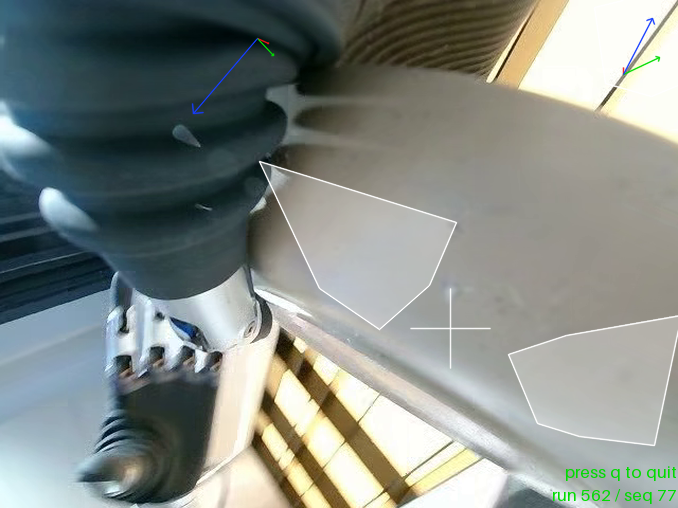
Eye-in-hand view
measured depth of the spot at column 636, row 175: 3 inches
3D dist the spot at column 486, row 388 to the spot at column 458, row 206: 2 inches
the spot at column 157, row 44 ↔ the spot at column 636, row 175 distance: 4 inches
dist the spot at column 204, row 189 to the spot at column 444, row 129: 2 inches
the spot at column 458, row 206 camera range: 3 inches
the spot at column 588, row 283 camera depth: 4 inches
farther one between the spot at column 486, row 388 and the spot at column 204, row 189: The spot at column 486, row 388
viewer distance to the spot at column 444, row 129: 3 inches
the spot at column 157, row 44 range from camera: 2 inches
